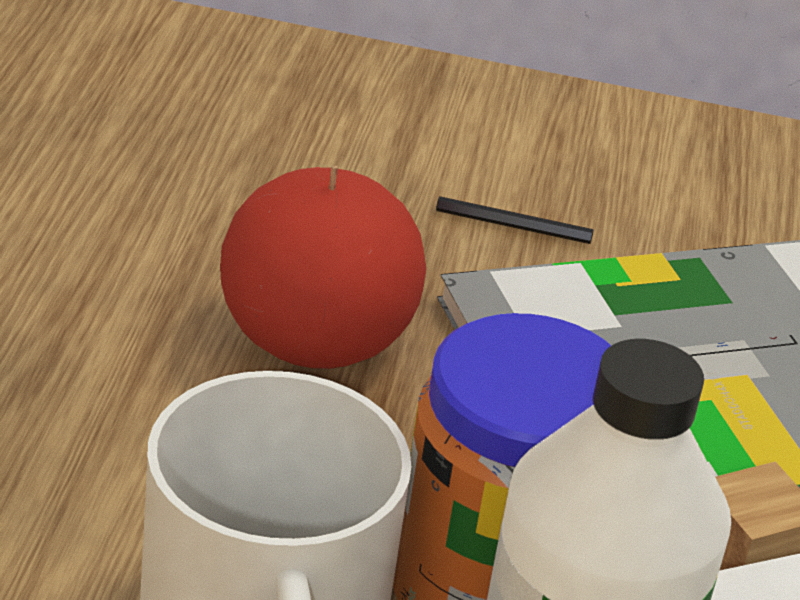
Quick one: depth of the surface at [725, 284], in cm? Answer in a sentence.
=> The camera's distance to the surface at [725, 284] comes out to 87.2 cm.
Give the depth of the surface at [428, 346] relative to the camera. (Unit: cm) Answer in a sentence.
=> The surface at [428, 346] is at a depth of 83.3 cm.
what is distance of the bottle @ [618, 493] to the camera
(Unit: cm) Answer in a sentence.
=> The picture puts the bottle @ [618, 493] at a depth of 56.2 cm.
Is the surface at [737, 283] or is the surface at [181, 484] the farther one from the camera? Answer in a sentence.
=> Between the surface at [737, 283] and the surface at [181, 484], the greater distance from the camera belongs to the surface at [737, 283].
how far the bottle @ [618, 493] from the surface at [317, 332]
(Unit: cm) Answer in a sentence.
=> Between the bottle @ [618, 493] and the surface at [317, 332], the distance is 23.3 cm.
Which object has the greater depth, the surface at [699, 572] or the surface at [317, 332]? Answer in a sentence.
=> Comparing the surface at [317, 332] and the surface at [699, 572], the more distant object is the surface at [317, 332].
